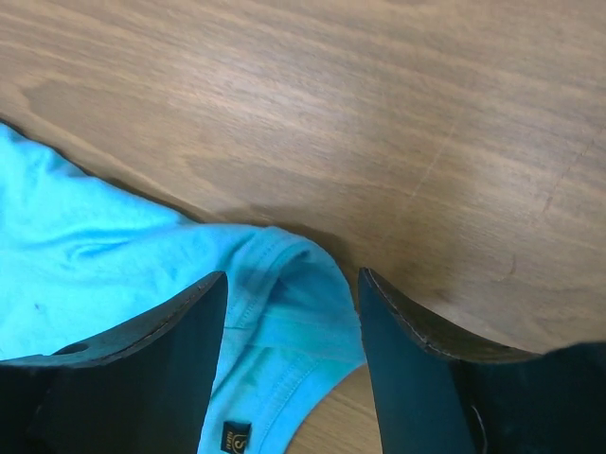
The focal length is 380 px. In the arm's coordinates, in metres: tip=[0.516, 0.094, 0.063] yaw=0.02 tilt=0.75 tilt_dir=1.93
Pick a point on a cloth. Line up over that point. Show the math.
Cloth: pixel (93, 254)
Going straight down, the gripper lands at: (303, 267)
Error right in the picture ≈ -0.118 m
Error up in the picture ≈ -0.002 m
Picture right, in the arm's axes = (cos(yaw), sin(yaw)) = (cos(0.02), sin(0.02)) = (1.000, 0.020)
Picture up, in the arm's axes = (-sin(yaw), cos(yaw)) = (-0.020, 1.000)
Move = error right × picture right + error up × picture up = -0.118 × (1.000, 0.020) + (-0.002) × (-0.020, 1.000) = (-0.118, -0.004) m
Target = tip + move = (0.516, 0.094) + (-0.118, -0.004) = (0.398, 0.090) m
Length of the move = √((-0.118)² + (-0.004)²) = 0.118 m
Lined up before the move (within 0.02 m)? 0.118 ≥ 0.02, so no
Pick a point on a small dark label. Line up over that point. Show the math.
Small dark label: pixel (234, 439)
Going straight down, the gripper lands at: (303, 267)
Error right in the picture ≈ -0.047 m
Error up in the picture ≈ -0.106 m
Picture right, in the arm's axes = (cos(yaw), sin(yaw)) = (cos(0.02), sin(0.02)) = (1.000, 0.020)
Picture up, in the arm's axes = (-sin(yaw), cos(yaw)) = (-0.020, 1.000)
Move = error right × picture right + error up × picture up = -0.047 × (1.000, 0.020) + (-0.106) × (-0.020, 1.000) = (-0.045, -0.107) m
Target = tip + move = (0.516, 0.094) + (-0.045, -0.107) = (0.471, -0.013) m
Length of the move = √((-0.045)² + (-0.107)²) = 0.116 m
Lined up before the move (within 0.02 m)? 0.116 ≥ 0.02, so no
